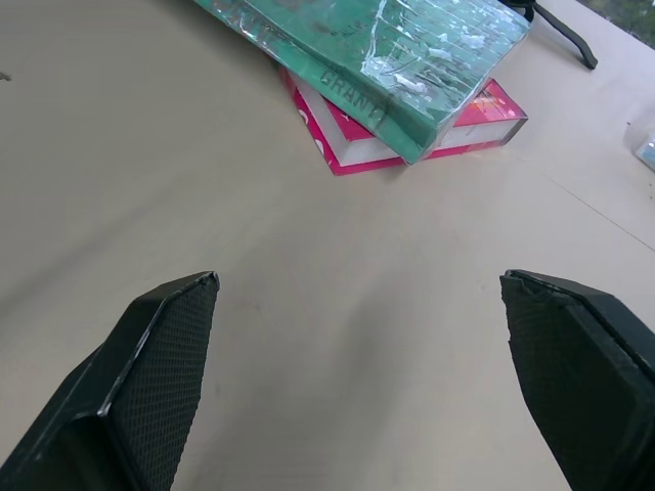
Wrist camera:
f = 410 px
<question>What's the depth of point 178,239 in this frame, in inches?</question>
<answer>6.7 inches</answer>
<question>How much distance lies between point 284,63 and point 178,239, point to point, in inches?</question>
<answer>4.5 inches</answer>
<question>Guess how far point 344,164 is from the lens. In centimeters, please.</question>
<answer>22.5 centimeters</answer>
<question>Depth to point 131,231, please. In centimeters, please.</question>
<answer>16.5 centimeters</answer>
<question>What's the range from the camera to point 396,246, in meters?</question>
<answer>0.211 meters</answer>
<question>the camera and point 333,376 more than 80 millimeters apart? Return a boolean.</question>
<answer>true</answer>
